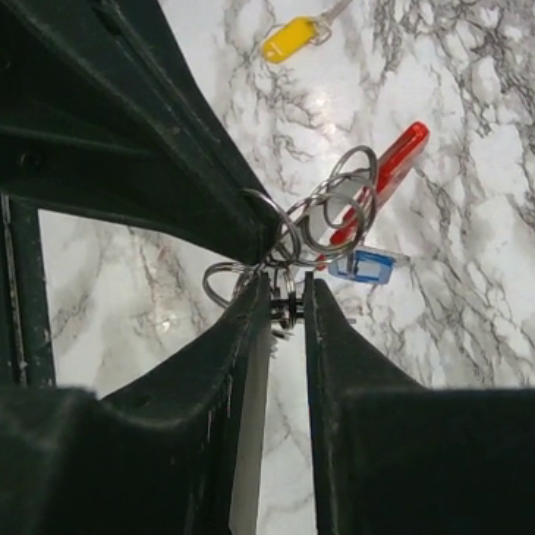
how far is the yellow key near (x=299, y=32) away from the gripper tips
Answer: I estimate 35.8cm.
